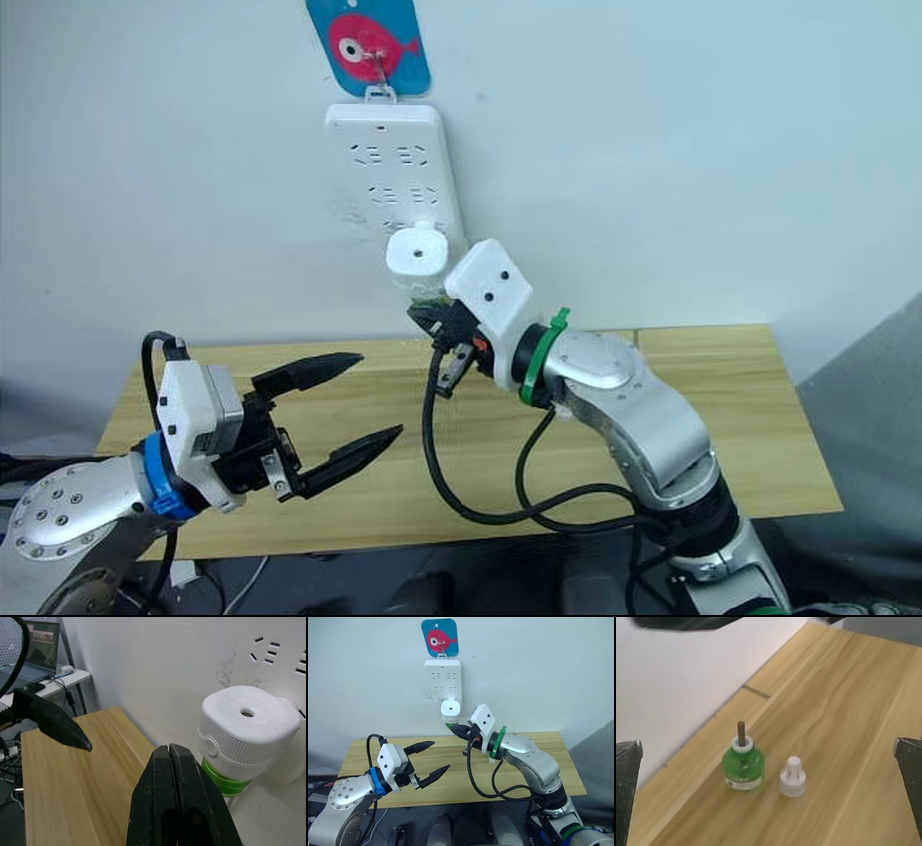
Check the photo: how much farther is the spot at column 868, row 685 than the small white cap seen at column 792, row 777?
15.0 centimeters
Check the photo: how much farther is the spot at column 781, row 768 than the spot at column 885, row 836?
6.8 centimeters
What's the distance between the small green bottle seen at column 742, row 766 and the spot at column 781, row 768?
5.2 centimeters
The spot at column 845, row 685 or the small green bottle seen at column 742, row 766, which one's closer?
The small green bottle seen at column 742, row 766
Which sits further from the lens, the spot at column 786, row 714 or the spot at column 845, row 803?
The spot at column 786, row 714
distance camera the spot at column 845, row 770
41.8 centimeters
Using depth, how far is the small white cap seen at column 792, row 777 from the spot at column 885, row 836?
10.2 centimeters
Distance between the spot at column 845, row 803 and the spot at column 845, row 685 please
21.1 centimeters
